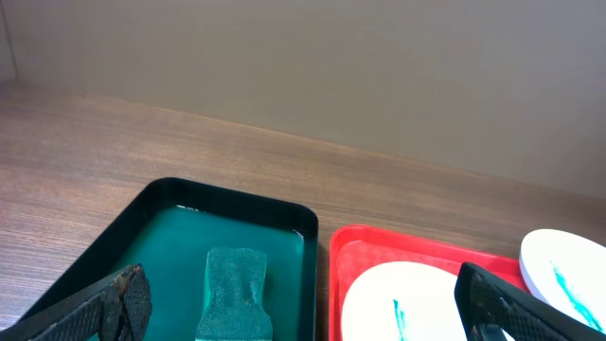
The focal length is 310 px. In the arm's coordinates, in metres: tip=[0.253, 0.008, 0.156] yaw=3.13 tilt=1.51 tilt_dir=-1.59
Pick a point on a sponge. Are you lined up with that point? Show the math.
Sponge: pixel (234, 320)
Going straight down, the gripper lands: below the picture
Gap right in the picture ≈ -0.022 m
Gap up in the picture ≈ 0.076 m
Picture right, in the arm's axes = (cos(yaw), sin(yaw)) = (cos(3.13), sin(3.13)) = (-1.000, 0.012)
Picture up, in the arm's axes = (-sin(yaw), cos(yaw)) = (-0.012, -1.000)
Move = gap right * picture right + gap up * picture up = -0.022 * (-1.000, 0.012) + 0.076 * (-0.012, -1.000) = (0.021, -0.076) m
New position = tip + move = (0.253, 0.008) + (0.021, -0.076) = (0.274, -0.068) m
Distance to move = sqrt(0.021^2 + (-0.076)^2) = 0.079 m
Lined up (within 0.02 m)? 0.079 >= 0.02, so no
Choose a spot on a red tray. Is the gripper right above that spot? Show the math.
Red tray: pixel (366, 246)
Going straight down, the gripper lands: below the picture
Gap right in the picture ≈ 0.115 m
Gap up in the picture ≈ 0.214 m
Picture right, in the arm's axes = (cos(yaw), sin(yaw)) = (cos(3.13), sin(3.13)) = (-1.000, 0.012)
Picture up, in the arm's axes = (-sin(yaw), cos(yaw)) = (-0.012, -1.000)
Move = gap right * picture right + gap up * picture up = 0.115 * (-1.000, 0.012) + 0.214 * (-0.012, -1.000) = (-0.118, -0.213) m
New position = tip + move = (0.253, 0.008) + (-0.118, -0.213) = (0.135, -0.205) m
Distance to move = sqrt((-0.118)^2 + (-0.213)^2) = 0.244 m
Lined up (within 0.02 m)? 0.244 >= 0.02, so no
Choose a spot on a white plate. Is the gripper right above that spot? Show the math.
White plate: pixel (415, 284)
Going straight down, the gripper lands: below the picture
Gap right in the picture ≈ 0.154 m
Gap up in the picture ≈ 0.157 m
Picture right, in the arm's axes = (cos(yaw), sin(yaw)) = (cos(3.13), sin(3.13)) = (-1.000, 0.012)
Picture up, in the arm's axes = (-sin(yaw), cos(yaw)) = (-0.012, -1.000)
Move = gap right * picture right + gap up * picture up = 0.154 * (-1.000, 0.012) + 0.157 * (-0.012, -1.000) = (-0.156, -0.155) m
New position = tip + move = (0.253, 0.008) + (-0.156, -0.155) = (0.097, -0.147) m
Distance to move = sqrt((-0.156)^2 + (-0.155)^2) = 0.220 m
Lined up (within 0.02 m)? 0.220 >= 0.02, so no
